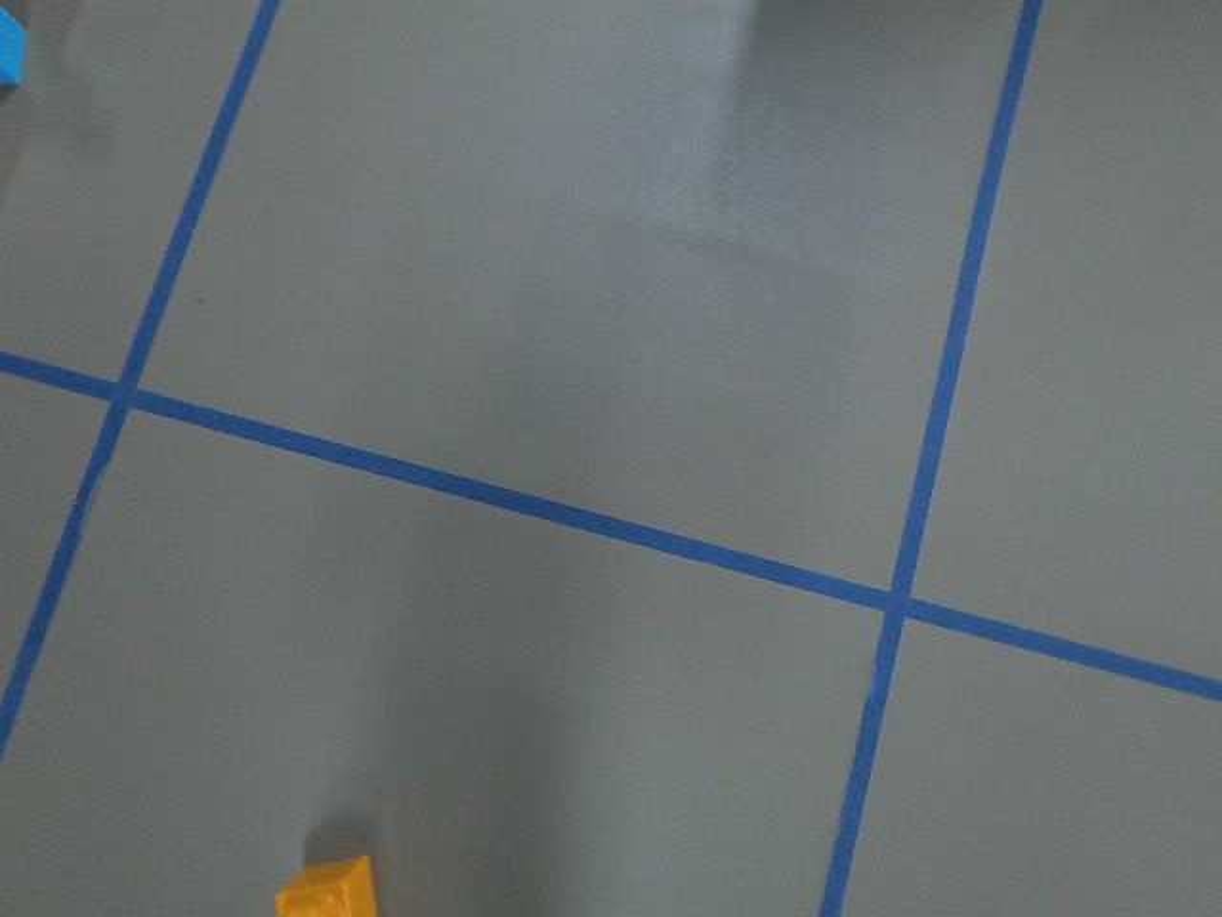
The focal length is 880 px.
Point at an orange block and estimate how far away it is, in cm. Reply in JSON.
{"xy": [333, 889], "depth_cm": 38.0}
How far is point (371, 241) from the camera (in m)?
0.460
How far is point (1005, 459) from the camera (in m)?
0.448
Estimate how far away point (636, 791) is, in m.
0.422
